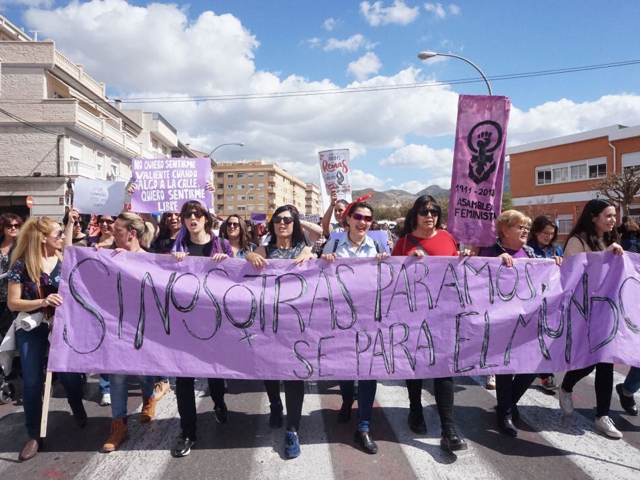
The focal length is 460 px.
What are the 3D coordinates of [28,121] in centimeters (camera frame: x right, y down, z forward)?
(-1523, -621, 2465)

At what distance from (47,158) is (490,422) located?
26442 millimetres

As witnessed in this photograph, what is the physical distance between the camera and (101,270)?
12.7ft

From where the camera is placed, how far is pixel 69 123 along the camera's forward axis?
2445cm

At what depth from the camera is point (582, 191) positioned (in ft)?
102

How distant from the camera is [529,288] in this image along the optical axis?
3843 mm

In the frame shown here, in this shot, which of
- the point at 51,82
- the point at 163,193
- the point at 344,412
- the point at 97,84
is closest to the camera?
the point at 344,412

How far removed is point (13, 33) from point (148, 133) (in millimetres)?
13998

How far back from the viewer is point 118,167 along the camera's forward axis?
30772 millimetres

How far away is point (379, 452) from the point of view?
3.46 metres

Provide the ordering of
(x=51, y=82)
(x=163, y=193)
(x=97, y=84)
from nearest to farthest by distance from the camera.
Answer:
(x=163, y=193) → (x=51, y=82) → (x=97, y=84)

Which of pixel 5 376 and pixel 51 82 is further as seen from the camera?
pixel 51 82

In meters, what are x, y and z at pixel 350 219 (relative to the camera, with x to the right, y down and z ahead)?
(0.26, -0.18, 4.02)

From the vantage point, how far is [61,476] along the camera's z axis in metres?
3.20

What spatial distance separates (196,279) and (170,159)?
10.3ft

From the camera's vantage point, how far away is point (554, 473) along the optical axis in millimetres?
3085

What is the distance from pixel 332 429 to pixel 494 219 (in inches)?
94.9

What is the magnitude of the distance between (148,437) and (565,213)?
34678 mm

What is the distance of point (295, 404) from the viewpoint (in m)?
3.54

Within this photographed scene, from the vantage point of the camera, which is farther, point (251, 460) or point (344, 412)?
point (344, 412)

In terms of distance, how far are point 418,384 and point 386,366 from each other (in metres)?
0.39

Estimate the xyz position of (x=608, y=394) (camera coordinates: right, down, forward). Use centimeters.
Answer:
(238, 127, 373)

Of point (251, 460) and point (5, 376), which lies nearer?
point (251, 460)
